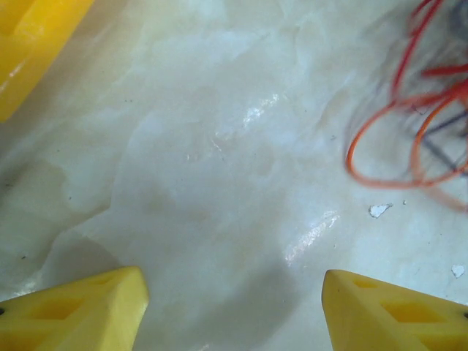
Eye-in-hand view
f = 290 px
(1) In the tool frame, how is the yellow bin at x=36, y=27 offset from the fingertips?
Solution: Left: 5.4 cm; up: 7.5 cm; forward: 1.8 cm.
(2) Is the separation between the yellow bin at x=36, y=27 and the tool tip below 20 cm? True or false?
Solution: True.
